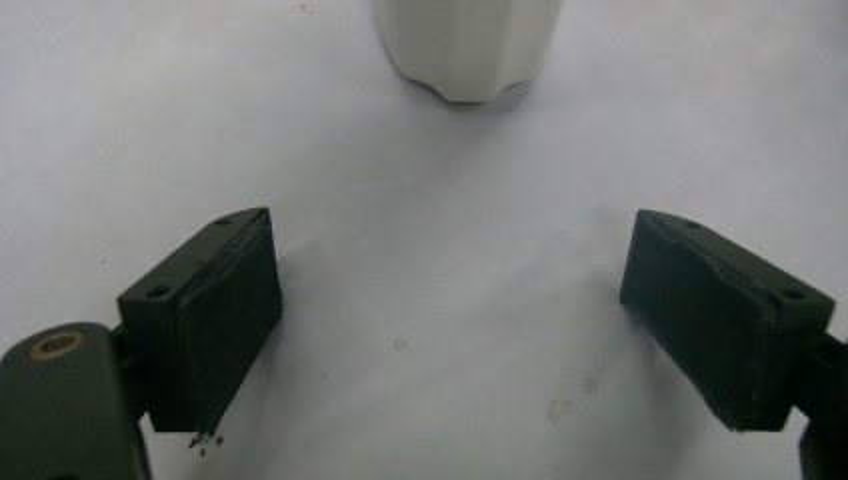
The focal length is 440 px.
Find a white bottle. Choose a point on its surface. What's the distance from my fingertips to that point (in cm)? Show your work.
Where the fingertips would meet: pixel (462, 248), depth ≈ 11.2 cm
White bottle: pixel (467, 45), depth ≈ 11.0 cm
Forward = object depth − fingertip depth = 11.0 − 11.2 = -0.2 cm
Right of the fingertips ≈ 0.1 cm
Down from the fingertips ≈ -5.1 cm
Distance = √(forward² + right² + down²) = √((-0.2)² + 0.1² + (-5.1)²) = 5.1 cm
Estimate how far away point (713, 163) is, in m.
0.120
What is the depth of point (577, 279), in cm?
10.5
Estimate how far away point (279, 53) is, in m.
0.133
